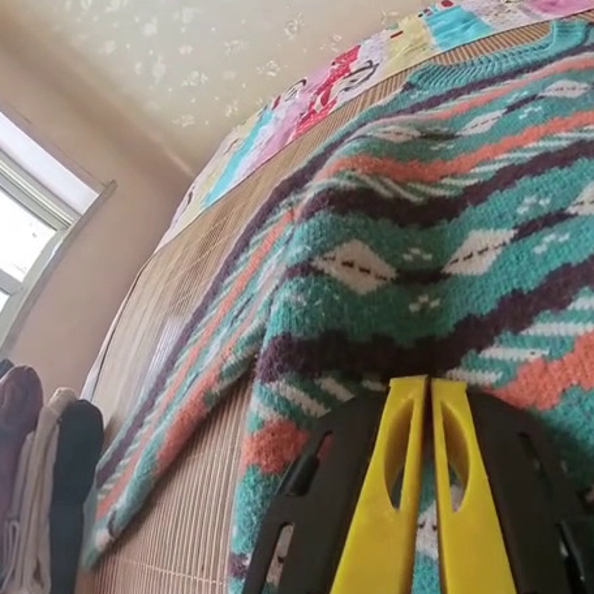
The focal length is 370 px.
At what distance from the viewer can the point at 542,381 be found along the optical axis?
126 mm

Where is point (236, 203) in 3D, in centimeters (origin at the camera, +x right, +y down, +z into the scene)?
(-12.9, -18.9, 77.6)

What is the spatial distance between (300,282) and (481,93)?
11.86 inches

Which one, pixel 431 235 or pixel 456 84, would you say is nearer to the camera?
pixel 431 235

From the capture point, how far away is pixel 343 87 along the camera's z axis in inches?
32.83

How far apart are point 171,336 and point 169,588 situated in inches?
15.14

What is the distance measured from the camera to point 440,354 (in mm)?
185

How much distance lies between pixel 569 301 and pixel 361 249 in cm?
12.4

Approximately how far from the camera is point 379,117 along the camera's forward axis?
1.393ft

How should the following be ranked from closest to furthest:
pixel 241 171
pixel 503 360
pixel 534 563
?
pixel 534 563 → pixel 503 360 → pixel 241 171

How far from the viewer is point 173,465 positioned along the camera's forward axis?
345 mm

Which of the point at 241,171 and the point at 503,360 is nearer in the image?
the point at 503,360

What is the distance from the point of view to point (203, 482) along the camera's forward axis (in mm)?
288

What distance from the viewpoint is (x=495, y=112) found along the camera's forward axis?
0.285m

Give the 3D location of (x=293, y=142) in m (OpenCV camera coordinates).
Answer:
(-0.023, -0.320, 0.772)

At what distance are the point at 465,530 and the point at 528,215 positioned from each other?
0.627 feet

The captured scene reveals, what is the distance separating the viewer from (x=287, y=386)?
0.612 ft

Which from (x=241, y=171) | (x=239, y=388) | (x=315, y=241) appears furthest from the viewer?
(x=241, y=171)

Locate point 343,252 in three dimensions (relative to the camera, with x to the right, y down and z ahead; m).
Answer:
(0.026, -0.027, 0.221)

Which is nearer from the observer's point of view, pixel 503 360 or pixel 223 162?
pixel 503 360

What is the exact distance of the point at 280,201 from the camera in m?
0.442

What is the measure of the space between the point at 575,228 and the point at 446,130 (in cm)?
19.9

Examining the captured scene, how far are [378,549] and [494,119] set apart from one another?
1.114 feet
